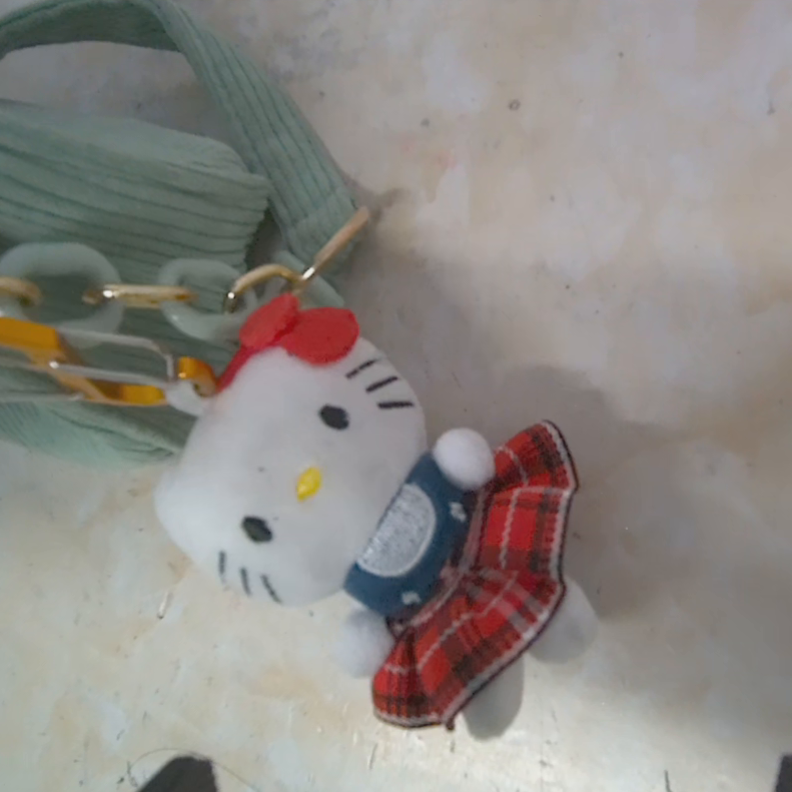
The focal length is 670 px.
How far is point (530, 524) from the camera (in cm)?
12.3
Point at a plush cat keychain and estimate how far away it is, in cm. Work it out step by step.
Pixel: (306, 498)
Edge pixels: (198, 422), (591, 640)
Size in pixels = sqrt((591 - 198)**2 + (640 - 422)**2) = 449 px
Real size ~ 8.5 cm
Distance = focal length * real size / size in pixels = 670 * 8.5 / 449 = 12.7 cm
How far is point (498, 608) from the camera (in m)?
0.117
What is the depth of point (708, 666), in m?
0.137
